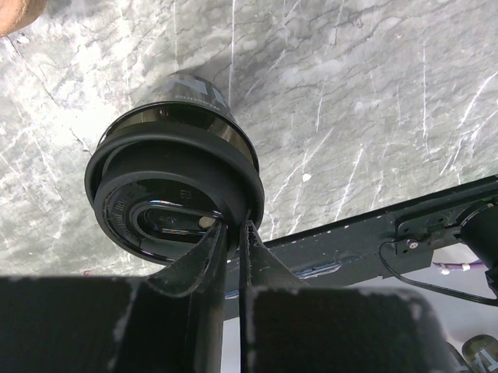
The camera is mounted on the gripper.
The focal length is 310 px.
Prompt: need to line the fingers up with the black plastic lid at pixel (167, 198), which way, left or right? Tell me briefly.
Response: Left for the black plastic lid at pixel (167, 198).

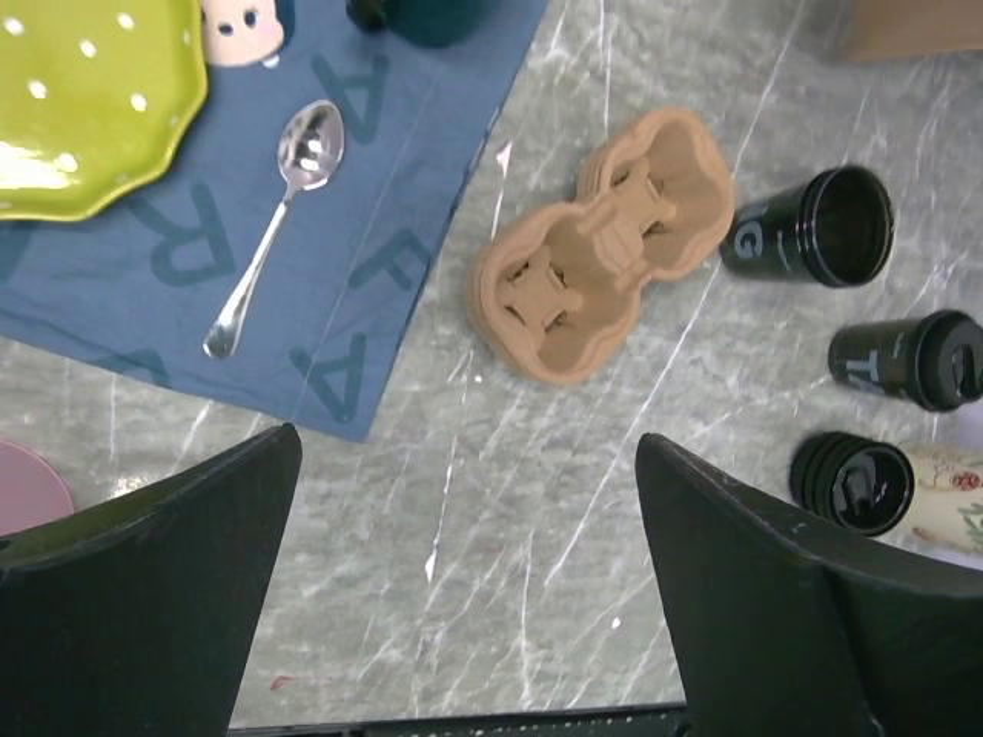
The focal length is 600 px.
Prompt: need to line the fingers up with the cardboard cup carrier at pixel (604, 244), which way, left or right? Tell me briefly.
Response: Right for the cardboard cup carrier at pixel (604, 244).

